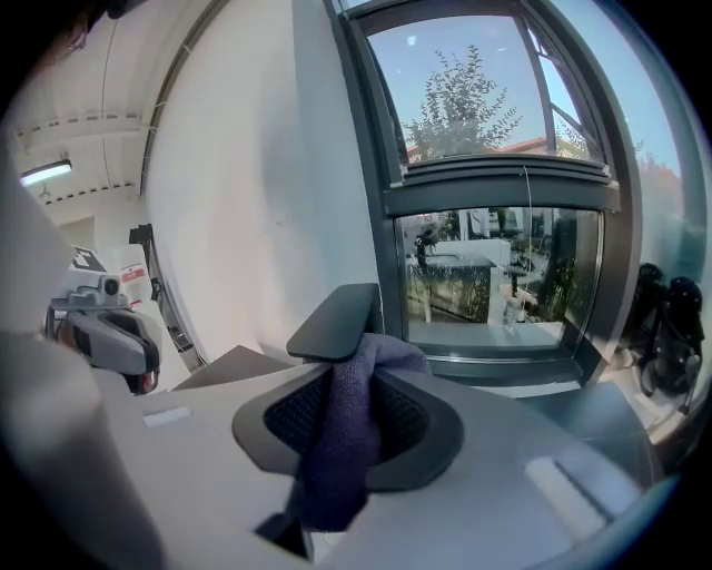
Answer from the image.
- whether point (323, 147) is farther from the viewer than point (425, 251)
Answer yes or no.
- no
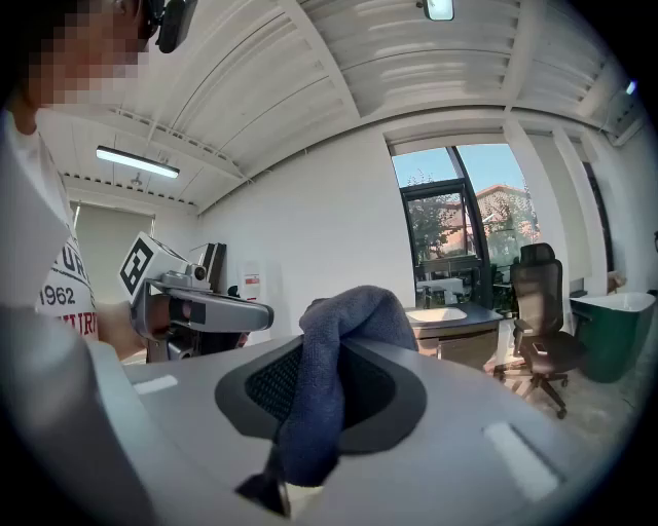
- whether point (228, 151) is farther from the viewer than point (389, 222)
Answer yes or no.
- yes
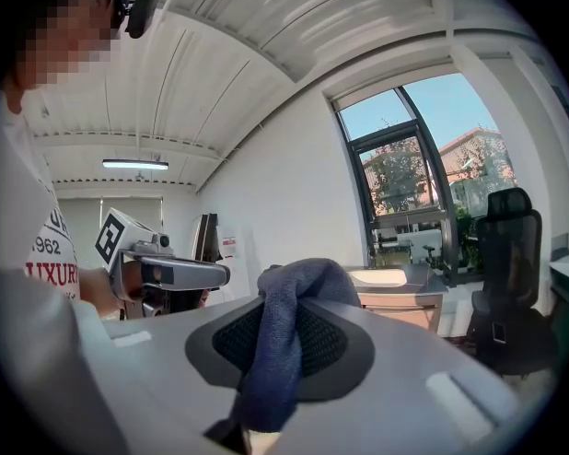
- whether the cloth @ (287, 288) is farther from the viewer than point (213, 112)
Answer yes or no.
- no
